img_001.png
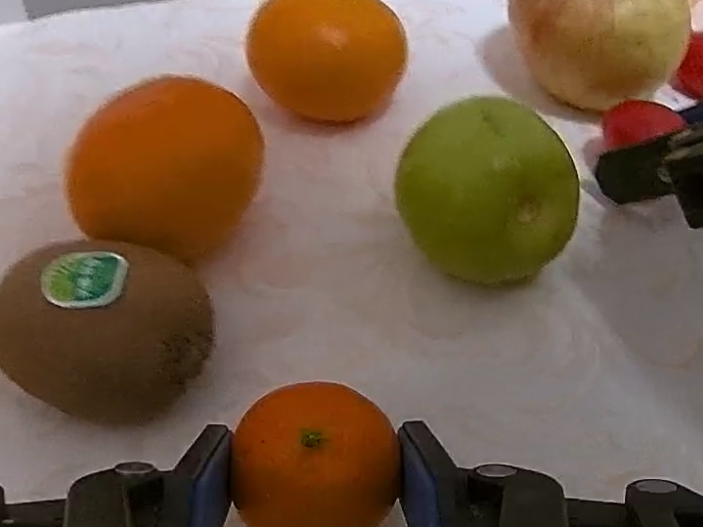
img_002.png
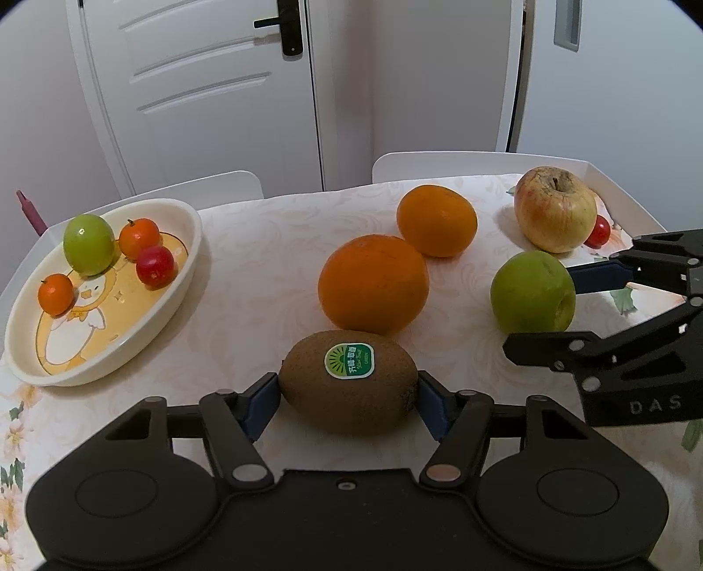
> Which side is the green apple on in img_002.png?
Right.
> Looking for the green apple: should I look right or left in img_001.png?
Right.
